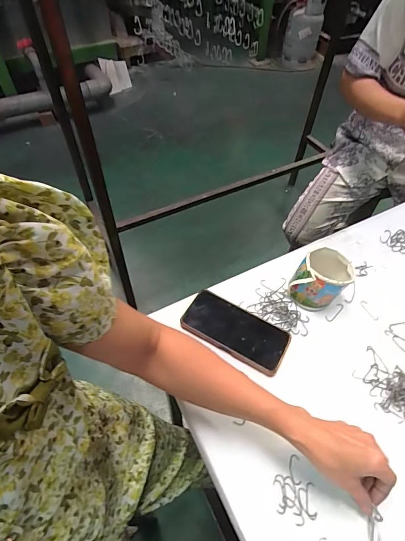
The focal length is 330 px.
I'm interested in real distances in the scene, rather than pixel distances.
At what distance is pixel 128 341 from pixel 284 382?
0.824ft

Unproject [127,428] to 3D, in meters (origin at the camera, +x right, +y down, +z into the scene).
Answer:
(-0.120, 0.254, 0.532)

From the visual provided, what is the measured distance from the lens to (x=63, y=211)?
0.277m

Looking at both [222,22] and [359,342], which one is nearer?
[359,342]

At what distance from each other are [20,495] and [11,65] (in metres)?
2.674

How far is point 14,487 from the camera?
0.281 meters

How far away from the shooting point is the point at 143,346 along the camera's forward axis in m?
0.386

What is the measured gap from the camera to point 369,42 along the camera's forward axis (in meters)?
0.833

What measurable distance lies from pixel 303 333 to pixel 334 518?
242mm

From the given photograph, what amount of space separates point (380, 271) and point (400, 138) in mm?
522

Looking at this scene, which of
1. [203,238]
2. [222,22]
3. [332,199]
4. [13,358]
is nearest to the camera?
[13,358]

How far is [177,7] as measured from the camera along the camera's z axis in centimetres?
84.0

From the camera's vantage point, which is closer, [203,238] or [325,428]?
[325,428]

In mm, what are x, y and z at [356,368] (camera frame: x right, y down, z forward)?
(238, 151, 502)

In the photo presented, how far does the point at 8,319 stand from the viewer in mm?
231

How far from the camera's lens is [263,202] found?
6.021 feet

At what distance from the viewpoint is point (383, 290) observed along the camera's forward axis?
60.1 centimetres

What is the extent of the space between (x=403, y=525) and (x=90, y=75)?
2.733 meters

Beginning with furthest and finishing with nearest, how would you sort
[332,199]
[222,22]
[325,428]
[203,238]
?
[203,238] > [332,199] > [222,22] > [325,428]

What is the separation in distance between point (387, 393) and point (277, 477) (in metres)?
0.206

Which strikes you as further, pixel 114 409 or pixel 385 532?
pixel 114 409

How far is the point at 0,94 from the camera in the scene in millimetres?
2092

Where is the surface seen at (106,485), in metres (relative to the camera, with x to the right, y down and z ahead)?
(-0.131, 0.295, 0.457)
